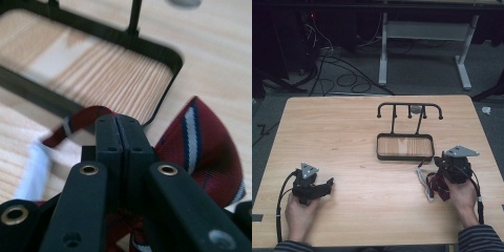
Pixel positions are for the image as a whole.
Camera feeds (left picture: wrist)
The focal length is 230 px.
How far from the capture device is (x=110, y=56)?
0.220m

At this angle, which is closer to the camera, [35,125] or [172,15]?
[35,125]

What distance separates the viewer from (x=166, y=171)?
0.249 ft

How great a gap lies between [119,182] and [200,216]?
34 millimetres

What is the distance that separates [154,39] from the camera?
258mm

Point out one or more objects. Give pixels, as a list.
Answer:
- striped tie [200,142]

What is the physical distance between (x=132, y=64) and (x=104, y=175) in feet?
0.543

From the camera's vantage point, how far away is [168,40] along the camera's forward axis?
261 millimetres

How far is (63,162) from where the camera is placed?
0.533ft

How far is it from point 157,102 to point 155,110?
0.116 feet

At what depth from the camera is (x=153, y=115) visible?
0.160m

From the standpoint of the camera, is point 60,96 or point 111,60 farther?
point 111,60

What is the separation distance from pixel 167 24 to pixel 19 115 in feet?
0.662

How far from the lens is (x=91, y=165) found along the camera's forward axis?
0.074 m

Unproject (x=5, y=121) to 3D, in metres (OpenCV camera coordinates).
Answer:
(-0.097, -0.004, 0.174)

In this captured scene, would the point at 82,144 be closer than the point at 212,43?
Yes

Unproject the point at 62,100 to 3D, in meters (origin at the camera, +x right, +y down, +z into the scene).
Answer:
(-0.046, -0.019, 0.161)

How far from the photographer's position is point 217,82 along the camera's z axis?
0.759 ft
